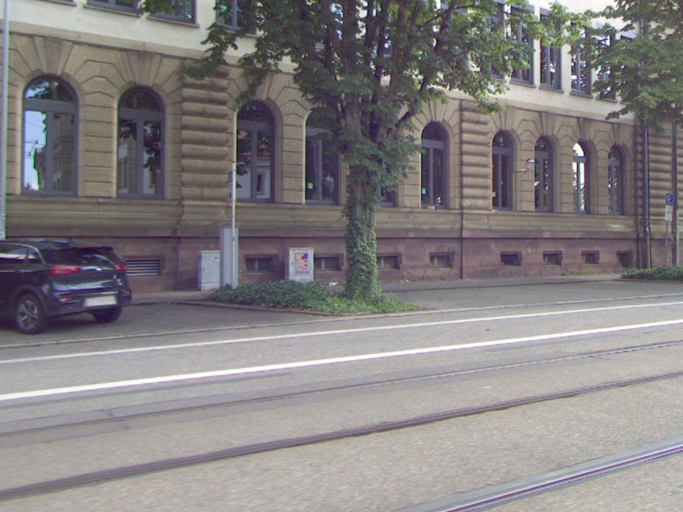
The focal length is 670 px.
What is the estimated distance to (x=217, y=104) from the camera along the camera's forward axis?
19039 mm

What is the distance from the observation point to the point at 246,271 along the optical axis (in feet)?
64.0

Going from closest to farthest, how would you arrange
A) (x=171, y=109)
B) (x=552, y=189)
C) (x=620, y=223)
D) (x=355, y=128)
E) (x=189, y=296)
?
1. (x=355, y=128)
2. (x=189, y=296)
3. (x=171, y=109)
4. (x=552, y=189)
5. (x=620, y=223)

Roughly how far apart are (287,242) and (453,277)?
592 cm

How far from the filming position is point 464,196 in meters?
23.8

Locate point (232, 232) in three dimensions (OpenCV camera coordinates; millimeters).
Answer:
(-2686, -572, 16845)

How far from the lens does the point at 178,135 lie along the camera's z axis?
18.5m

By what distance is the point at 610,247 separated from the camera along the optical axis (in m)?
27.7

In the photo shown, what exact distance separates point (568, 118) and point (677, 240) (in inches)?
329

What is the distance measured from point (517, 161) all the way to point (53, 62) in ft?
53.4

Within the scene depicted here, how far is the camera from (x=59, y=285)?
1164 centimetres

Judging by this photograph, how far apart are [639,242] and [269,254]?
17396 millimetres

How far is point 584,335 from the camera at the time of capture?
10.1m

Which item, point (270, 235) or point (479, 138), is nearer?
point (270, 235)

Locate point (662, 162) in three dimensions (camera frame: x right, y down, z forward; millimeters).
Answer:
(14472, -4032, 29123)

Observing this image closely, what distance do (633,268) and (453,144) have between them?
27.2 feet

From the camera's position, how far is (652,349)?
8.74 meters

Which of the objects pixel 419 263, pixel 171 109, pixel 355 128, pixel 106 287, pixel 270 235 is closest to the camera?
pixel 106 287

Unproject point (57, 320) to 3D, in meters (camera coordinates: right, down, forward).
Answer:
(-5.29, 1.14, 12.96)

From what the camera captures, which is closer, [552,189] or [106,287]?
[106,287]

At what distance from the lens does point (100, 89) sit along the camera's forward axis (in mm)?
17647

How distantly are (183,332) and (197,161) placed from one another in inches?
324

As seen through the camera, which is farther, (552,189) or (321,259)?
(552,189)
